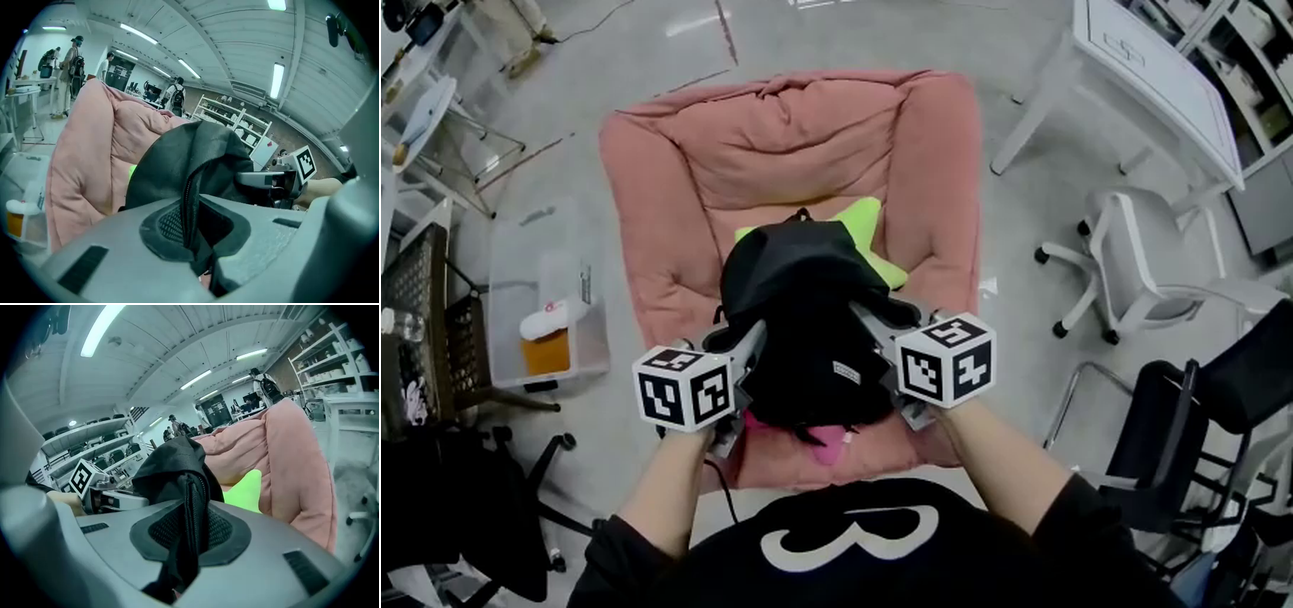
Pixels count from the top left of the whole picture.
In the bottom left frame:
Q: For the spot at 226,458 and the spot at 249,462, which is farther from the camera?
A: the spot at 226,458
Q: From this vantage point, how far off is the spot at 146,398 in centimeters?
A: 294.5 cm
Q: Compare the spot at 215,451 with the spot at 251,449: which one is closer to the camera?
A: the spot at 251,449
